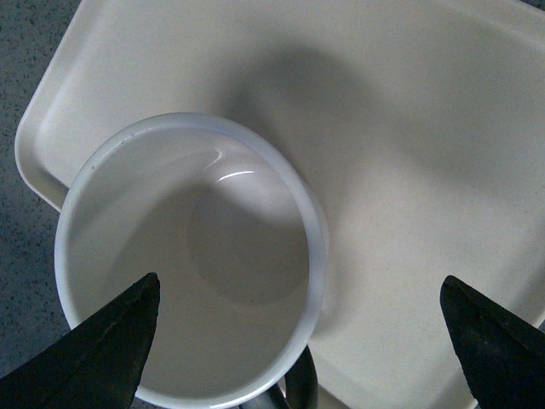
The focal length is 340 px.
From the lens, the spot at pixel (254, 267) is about 0.182 meters away.
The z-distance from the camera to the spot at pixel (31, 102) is 0.212 meters.
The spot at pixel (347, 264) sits 0.173 meters from the camera.
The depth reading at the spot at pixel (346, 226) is 0.174 meters.
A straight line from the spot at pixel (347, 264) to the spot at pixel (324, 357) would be 0.049 meters long.
